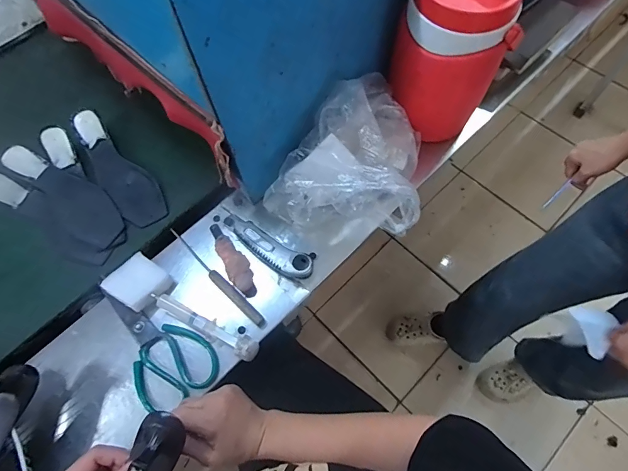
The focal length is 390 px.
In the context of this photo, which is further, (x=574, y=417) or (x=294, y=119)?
(x=574, y=417)

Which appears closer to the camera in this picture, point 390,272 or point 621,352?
point 621,352

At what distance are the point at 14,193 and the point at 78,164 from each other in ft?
0.344

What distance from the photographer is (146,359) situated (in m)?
0.510

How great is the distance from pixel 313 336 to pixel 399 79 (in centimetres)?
97.7

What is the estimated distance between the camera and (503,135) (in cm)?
163.3

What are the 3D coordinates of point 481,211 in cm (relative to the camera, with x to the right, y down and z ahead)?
(65.2, -9.2, 153.4)

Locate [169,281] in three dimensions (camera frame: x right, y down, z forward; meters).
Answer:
(-0.201, 0.064, 0.550)

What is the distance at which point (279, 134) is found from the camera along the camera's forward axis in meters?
0.524

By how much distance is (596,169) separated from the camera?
0.634 m

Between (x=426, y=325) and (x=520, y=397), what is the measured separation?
1.109ft

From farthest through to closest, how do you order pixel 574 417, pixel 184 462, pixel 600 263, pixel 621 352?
pixel 574 417 → pixel 600 263 → pixel 621 352 → pixel 184 462

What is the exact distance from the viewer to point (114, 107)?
69.8cm

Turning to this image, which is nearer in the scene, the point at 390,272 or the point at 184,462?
the point at 184,462

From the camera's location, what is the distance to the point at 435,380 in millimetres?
1266

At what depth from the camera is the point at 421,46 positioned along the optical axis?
1.605 feet

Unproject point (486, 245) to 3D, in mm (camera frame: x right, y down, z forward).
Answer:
(659, 40, 1505)

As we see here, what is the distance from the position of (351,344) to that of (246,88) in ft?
3.556

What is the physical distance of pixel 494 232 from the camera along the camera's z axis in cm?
148.1

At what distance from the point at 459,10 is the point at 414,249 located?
115.5 cm

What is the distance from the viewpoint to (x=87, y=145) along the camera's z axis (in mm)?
653

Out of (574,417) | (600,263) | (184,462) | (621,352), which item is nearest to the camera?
(184,462)

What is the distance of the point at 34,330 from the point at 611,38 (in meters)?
2.490
